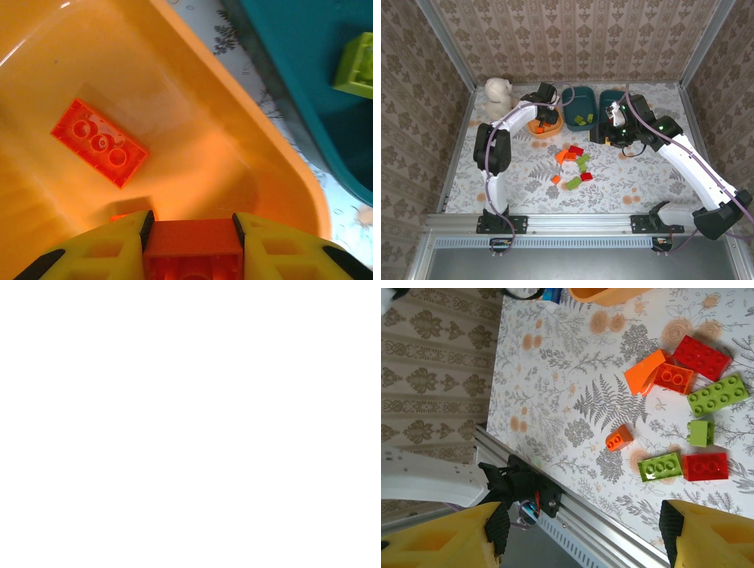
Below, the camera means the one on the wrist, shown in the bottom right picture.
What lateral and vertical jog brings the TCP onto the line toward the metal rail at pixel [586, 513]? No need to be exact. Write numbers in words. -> Ten millimetres to the right, then two hundred eighty-one millimetres down.
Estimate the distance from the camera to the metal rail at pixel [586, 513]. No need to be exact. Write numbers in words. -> Four hundred fifty-six millimetres.
